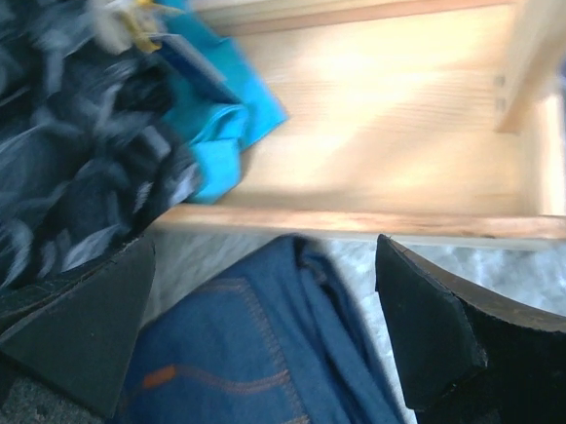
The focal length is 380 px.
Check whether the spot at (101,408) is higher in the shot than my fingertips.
no
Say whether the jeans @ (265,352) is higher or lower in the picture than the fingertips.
lower
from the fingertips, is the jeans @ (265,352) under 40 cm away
yes
